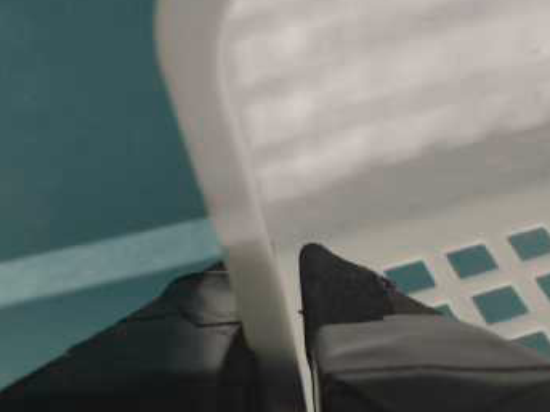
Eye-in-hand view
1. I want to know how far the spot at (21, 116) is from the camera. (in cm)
25.3
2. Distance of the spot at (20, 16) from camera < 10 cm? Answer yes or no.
no
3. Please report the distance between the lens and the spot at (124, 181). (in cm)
26.7
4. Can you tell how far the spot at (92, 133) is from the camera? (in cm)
25.9
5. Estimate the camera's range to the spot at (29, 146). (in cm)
25.6
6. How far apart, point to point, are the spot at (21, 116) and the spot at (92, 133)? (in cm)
1.8
